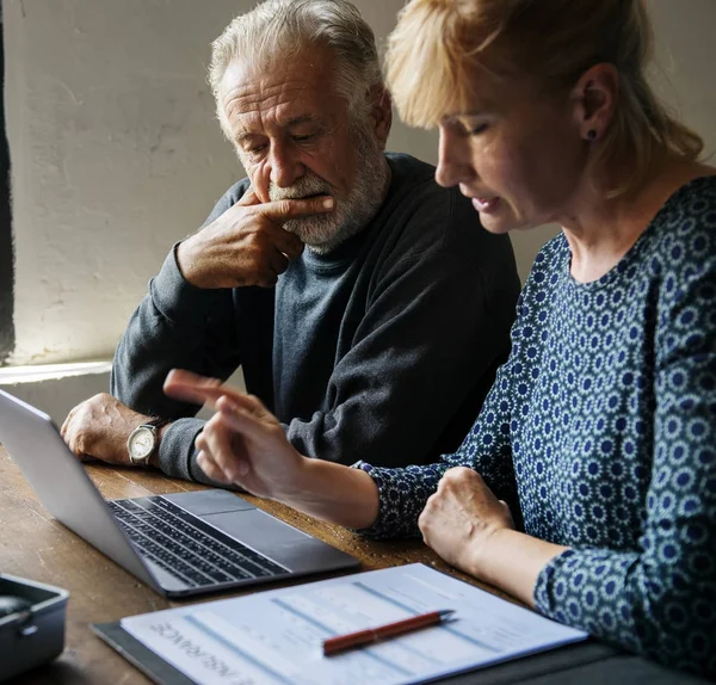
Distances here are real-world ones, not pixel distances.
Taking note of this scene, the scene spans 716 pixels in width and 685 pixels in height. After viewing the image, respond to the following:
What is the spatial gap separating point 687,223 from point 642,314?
10 centimetres

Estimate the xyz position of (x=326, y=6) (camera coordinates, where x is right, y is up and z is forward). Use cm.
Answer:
(-6, 59, 176)

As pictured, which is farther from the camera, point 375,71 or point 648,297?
point 375,71

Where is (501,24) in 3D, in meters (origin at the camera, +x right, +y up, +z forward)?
(0.15, 0.33, 1.04)

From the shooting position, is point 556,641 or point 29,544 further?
point 29,544

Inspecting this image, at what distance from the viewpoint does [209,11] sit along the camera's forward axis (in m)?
2.55

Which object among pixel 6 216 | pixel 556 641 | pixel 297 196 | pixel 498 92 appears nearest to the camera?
pixel 556 641

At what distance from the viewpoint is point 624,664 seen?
865 millimetres

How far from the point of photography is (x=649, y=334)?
3.41ft

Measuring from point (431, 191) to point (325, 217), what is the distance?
0.62 feet

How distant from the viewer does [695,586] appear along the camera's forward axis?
87 cm

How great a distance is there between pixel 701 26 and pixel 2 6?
6.18 ft

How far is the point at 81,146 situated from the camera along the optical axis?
2.41 meters

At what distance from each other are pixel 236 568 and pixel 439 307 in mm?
625

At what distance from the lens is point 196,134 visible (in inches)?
102

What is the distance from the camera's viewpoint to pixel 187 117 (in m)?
2.56

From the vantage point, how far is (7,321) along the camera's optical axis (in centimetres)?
241

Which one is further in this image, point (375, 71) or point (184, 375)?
point (375, 71)

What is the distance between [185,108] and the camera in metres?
2.55

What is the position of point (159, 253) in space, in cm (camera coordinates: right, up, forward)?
(-51, 23, 258)

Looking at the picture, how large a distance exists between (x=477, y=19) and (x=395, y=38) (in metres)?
0.12

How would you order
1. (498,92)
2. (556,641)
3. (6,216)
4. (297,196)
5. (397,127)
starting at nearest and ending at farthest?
(556,641) → (498,92) → (297,196) → (6,216) → (397,127)

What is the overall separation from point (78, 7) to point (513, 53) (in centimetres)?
160
